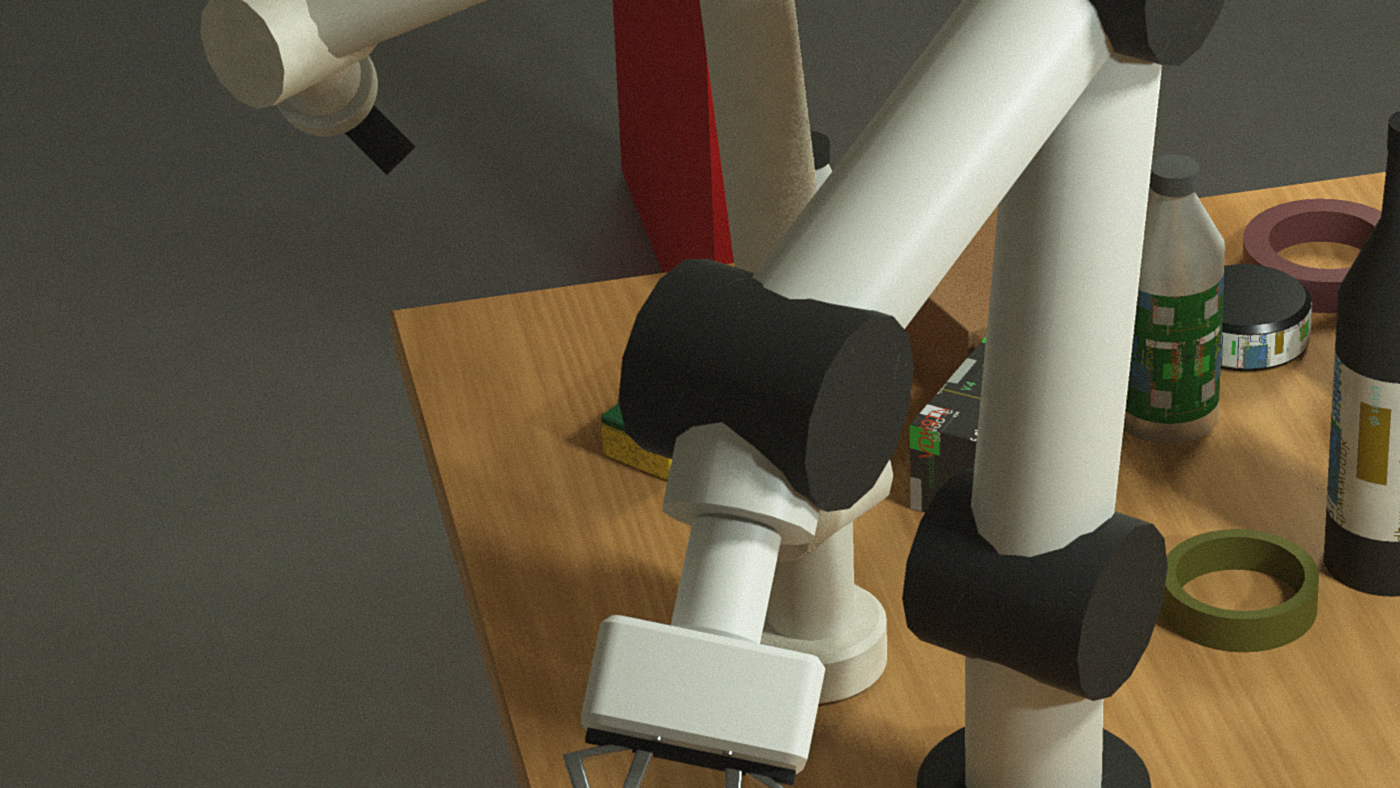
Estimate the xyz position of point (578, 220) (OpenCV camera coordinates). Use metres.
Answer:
(-0.123, -0.175, 4.206)

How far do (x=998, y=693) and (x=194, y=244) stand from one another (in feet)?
6.92

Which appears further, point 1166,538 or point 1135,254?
point 1166,538

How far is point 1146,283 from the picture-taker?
256.9cm

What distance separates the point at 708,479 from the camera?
1.96 m

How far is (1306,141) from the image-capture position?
168.83 inches

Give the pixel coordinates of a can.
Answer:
[1263, 318]

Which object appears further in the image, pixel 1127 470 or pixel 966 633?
pixel 1127 470

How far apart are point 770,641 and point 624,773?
118 mm

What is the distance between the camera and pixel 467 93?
444.1 cm

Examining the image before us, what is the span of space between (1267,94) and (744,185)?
2.20m

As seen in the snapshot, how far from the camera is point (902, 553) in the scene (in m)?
2.54

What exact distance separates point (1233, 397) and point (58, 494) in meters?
1.48

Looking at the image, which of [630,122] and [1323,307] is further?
[630,122]

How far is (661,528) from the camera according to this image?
2567mm

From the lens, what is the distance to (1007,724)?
222.6cm

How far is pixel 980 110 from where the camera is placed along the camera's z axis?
2.00 metres

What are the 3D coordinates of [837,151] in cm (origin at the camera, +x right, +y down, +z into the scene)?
(14.2, -25.1, 430.6)
